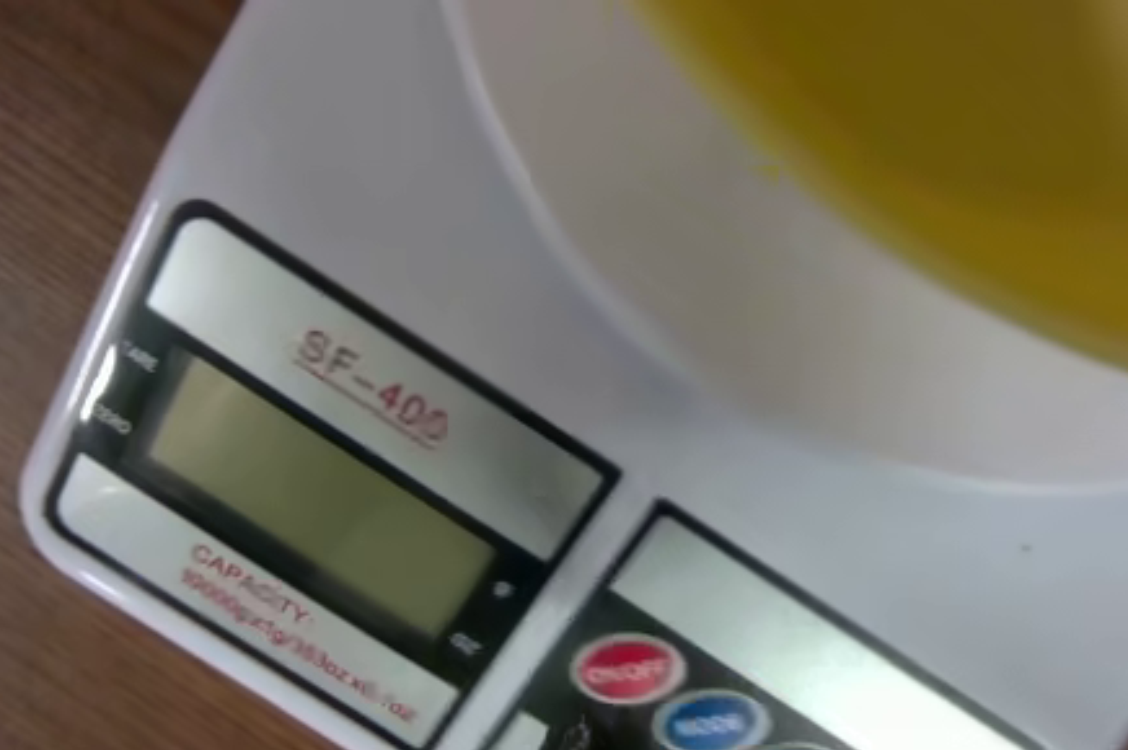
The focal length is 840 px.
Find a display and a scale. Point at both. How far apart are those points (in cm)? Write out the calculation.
Display: pixel (231, 443), depth ≈ 11.9 cm
Scale: pixel (420, 495), depth ≈ 11.7 cm
Gap in the image plane ≈ 2.8 cm
Depth gap = 11.9 − 11.7 = 0.2 cm
Distance = √(gap in the image plane² + depth gap²) = √(2.8² + 0.2²) = 2.8 cm
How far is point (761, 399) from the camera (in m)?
0.100
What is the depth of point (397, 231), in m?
0.109
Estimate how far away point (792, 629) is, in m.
0.116
